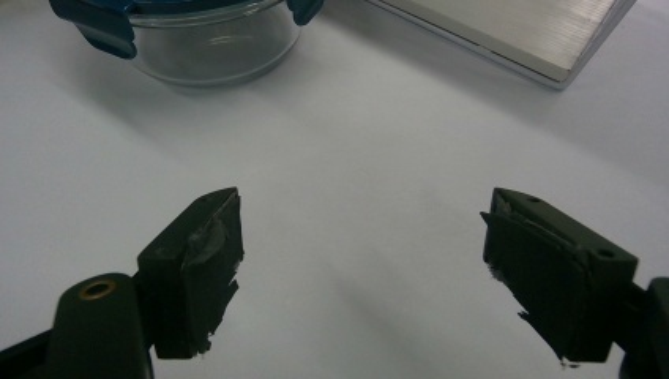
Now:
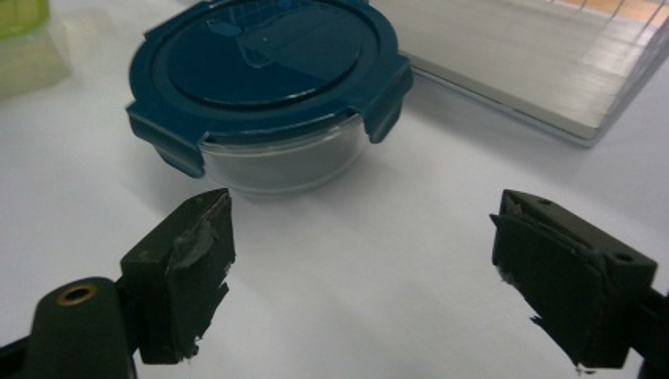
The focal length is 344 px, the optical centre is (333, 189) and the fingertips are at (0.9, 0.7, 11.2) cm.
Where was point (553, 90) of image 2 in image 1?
[530, 32]
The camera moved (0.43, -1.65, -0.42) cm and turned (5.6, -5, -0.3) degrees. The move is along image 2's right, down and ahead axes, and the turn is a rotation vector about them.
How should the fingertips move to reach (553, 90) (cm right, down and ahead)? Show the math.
Same point in image 1: (530, 32)
Lens distortion: small
With the camera's turn undone = (530, 32) rotated by (-5.6, 5, 0.3) degrees = (564, 65)
Shift in y = 65 − 90 = -25 px
Pixels from centre = 65 − 189 = -124 px
Depth = (focal length × move down − pixels from centre × move ahead) ÷ shift = (344 × (-1.65) − (-124) × (-0.42)) ÷ (-25) = (-567.6 − 52.08) ÷ (-25) = -619.68 ÷ (-25) = 24.8 cm
Right of the camera ≈ 16.0 cm
Down from the camera ≈ -7.2 cm
From the fingertips = (right, down, depth) − fingertips = (16.0, -7.2, 24.8) − (0.9, 0.7, 11.2) = (15.1, -7.9, 13.6) cm
Between the fingers? no
